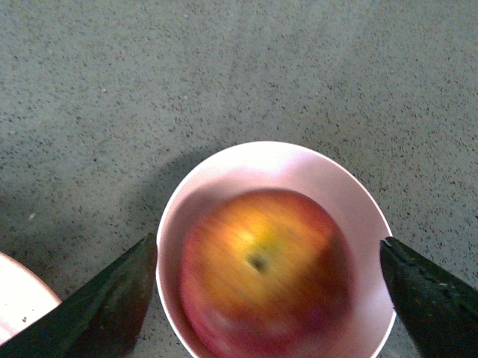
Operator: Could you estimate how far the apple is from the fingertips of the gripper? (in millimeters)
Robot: 16 mm
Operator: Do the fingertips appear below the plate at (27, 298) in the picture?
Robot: No
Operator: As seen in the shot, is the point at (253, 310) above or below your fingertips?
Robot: Below
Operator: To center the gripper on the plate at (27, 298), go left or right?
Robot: Left
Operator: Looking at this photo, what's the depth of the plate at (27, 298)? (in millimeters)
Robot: 134 mm
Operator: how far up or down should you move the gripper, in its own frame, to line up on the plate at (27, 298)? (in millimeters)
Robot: 43 mm down
